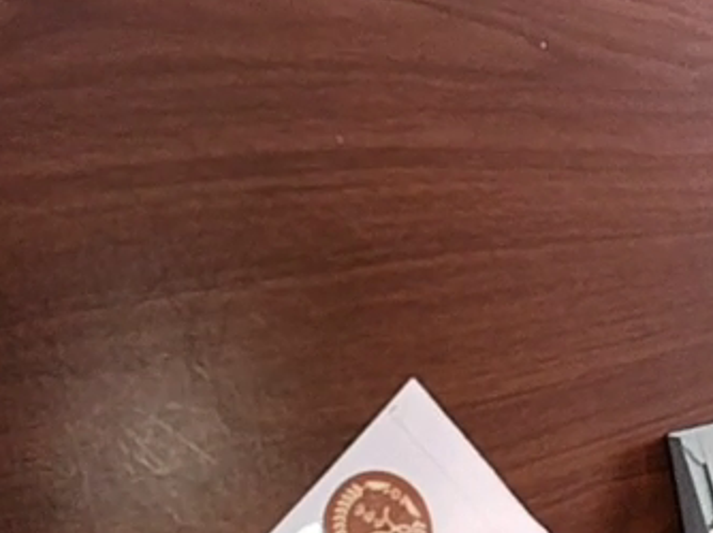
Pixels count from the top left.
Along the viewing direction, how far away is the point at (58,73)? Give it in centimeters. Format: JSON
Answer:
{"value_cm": 18.5}
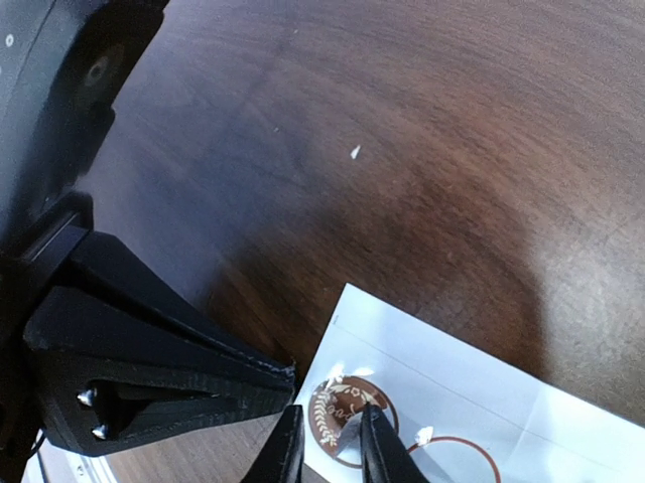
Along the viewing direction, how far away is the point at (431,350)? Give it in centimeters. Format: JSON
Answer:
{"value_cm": 8.9}
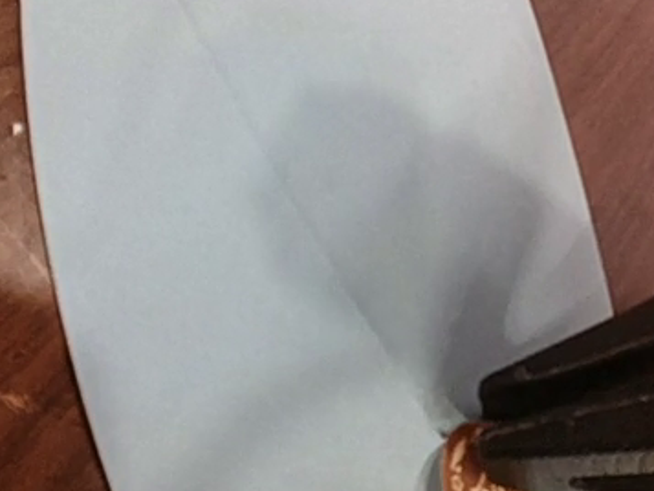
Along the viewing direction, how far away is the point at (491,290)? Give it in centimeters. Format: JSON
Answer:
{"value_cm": 11.2}
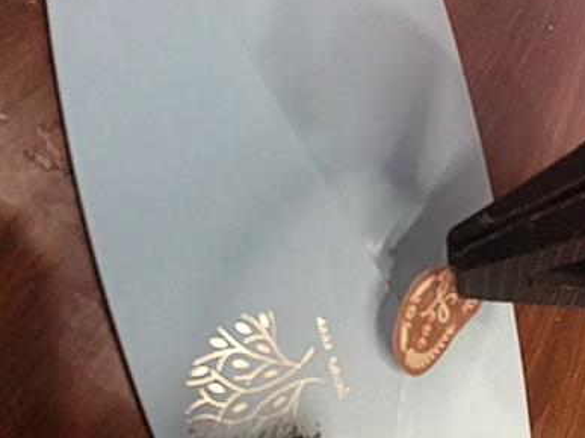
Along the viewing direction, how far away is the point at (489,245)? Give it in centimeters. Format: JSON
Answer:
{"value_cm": 9.4}
